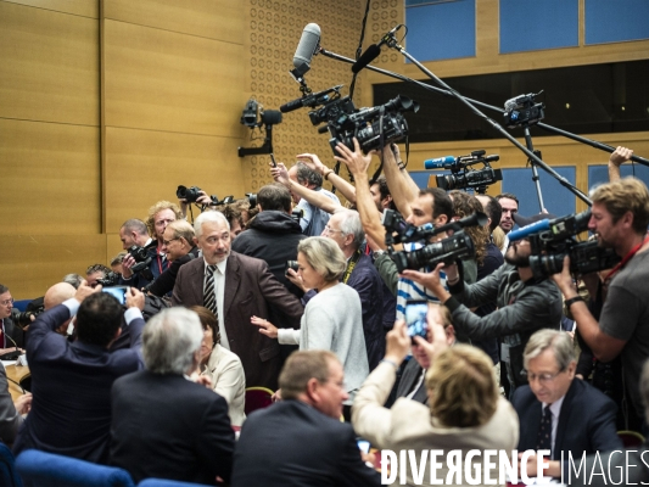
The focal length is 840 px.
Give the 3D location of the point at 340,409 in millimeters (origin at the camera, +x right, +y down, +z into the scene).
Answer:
(47, 497, 2498)

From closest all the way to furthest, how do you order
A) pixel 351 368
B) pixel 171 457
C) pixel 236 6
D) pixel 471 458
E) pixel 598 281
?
pixel 471 458
pixel 171 457
pixel 598 281
pixel 351 368
pixel 236 6

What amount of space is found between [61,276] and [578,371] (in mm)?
5413

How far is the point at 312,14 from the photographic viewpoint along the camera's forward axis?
9.56m

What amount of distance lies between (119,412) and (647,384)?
61.8 inches

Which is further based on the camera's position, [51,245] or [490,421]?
[51,245]

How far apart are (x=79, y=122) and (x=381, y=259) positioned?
4799mm

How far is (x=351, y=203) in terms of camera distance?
4967 millimetres

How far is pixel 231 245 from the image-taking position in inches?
186

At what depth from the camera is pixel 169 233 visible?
15.8 ft

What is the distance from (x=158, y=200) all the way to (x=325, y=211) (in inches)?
136

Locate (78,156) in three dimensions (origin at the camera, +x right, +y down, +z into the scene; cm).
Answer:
(-221, -78, 754)

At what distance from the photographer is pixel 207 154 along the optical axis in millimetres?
8559

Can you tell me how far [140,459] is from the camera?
258cm

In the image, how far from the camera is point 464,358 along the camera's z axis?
2198 millimetres

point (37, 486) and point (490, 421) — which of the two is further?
point (37, 486)

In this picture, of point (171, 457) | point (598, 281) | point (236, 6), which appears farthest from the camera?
point (236, 6)

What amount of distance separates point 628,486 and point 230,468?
1.17 m

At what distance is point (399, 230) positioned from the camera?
3144mm

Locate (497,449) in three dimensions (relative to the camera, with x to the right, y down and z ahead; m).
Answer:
(0.45, 0.54, 2.18)

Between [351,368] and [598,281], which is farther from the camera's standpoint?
[351,368]

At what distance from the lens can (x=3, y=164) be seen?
7030 millimetres

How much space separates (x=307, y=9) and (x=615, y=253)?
7.31 m
